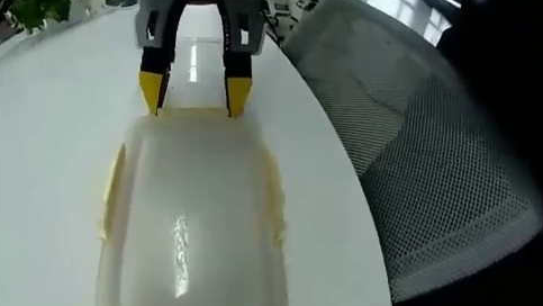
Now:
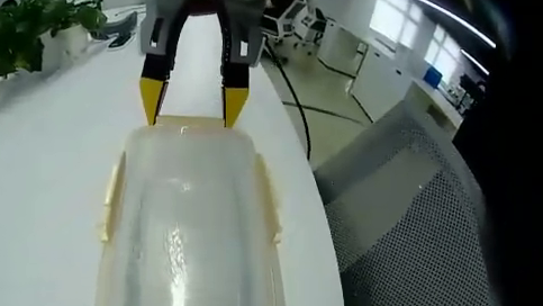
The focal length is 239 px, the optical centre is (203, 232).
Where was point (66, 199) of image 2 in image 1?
[102, 55]
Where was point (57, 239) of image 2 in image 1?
[94, 67]
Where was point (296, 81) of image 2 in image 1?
hidden
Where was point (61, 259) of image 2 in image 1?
[96, 72]
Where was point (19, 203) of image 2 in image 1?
[62, 66]
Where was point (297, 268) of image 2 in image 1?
[269, 68]
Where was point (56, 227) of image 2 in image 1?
[94, 64]
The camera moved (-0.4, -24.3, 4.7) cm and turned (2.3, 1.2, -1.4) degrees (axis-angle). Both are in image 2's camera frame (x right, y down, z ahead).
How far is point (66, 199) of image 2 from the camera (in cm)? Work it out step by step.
Match in image 1: (102, 55)
Lens distortion: too large to triangulate
Estimated depth ≈ 24.5 cm
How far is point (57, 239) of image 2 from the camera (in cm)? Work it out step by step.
Match in image 1: (94, 67)
Lens distortion: too large to triangulate
Estimated depth ≈ 22.1 cm
